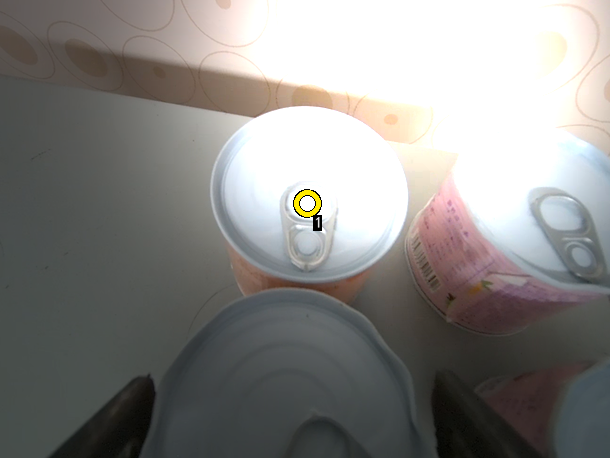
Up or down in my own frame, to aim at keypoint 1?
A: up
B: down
A
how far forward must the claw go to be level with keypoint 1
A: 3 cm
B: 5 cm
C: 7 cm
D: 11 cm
B
